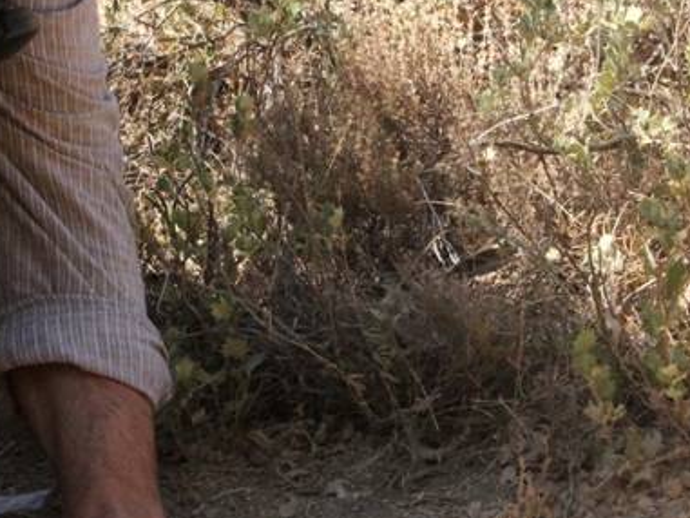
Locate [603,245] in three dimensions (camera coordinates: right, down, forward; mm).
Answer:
(397, -22, 3506)

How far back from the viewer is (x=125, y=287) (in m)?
3.57

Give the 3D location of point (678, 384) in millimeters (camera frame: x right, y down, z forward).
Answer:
(495, 186, 3411)

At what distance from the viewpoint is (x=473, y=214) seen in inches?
147

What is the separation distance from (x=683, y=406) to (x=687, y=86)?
680 millimetres

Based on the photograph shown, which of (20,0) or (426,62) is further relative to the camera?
(426,62)

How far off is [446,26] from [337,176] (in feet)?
1.37

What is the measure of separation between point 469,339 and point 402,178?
38 cm

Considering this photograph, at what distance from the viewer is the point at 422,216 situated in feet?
13.0

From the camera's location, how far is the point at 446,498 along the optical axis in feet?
11.9

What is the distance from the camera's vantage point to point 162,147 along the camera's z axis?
401 cm

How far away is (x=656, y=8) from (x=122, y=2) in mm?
1055

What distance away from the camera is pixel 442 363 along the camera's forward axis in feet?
12.3

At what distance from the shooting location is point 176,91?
418 centimetres

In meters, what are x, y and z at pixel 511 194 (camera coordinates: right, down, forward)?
(0.28, -0.11, 3.76)

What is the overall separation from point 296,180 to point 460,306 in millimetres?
421

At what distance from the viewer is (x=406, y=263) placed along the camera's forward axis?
387 centimetres

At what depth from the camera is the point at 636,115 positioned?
11.6 ft

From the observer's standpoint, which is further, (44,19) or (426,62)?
(426,62)

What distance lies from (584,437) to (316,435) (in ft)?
1.71
